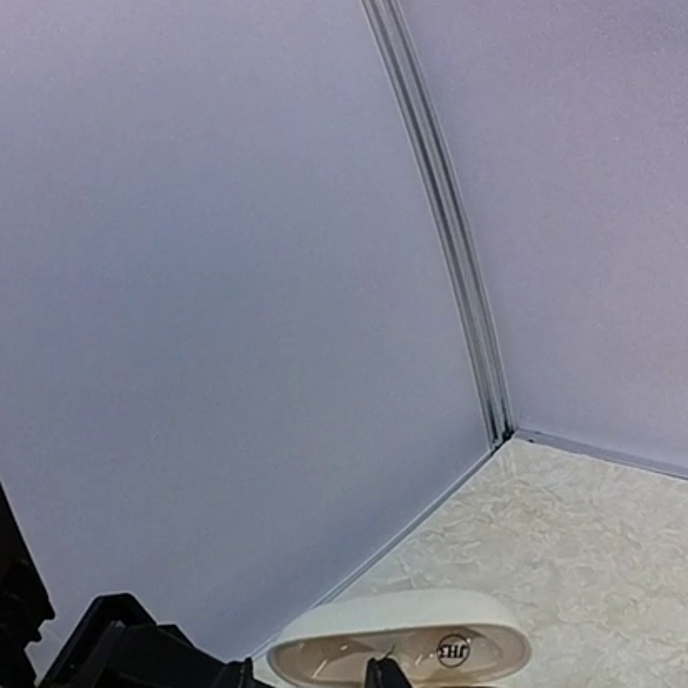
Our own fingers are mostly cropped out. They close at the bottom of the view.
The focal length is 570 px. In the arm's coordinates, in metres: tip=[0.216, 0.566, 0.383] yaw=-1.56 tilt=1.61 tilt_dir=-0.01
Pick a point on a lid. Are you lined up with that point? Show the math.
Lid: at (450, 637)
Where the gripper would land if lowered straight down: (309, 685)
Error right in the picture ~ 0.026 m
Error up in the picture ~ 0.012 m
Picture right, in the arm's axes = (cos(yaw), sin(yaw)) = (cos(-1.56), sin(-1.56)) = (0.011, -1.000)
Picture up, in the arm's axes = (-sin(yaw), cos(yaw)) = (1.000, 0.011)
Move = error right * picture right + error up * picture up = 0.026 * (0.011, -1.000) + 0.012 * (1.000, 0.011) = (0.012, -0.026) m
Target = tip + move = (0.216, 0.566) + (0.012, -0.026) = (0.228, 0.540) m
Length of the move = sqrt(0.012**2 + (-0.026)**2) = 0.029 m
Lined up (within 0.02 m)? 0.029 >= 0.02, so no
